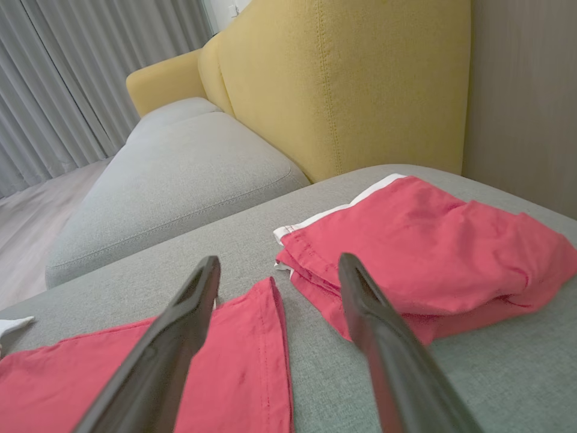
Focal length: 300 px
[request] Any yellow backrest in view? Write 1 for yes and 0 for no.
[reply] 1
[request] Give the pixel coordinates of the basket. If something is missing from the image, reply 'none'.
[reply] none
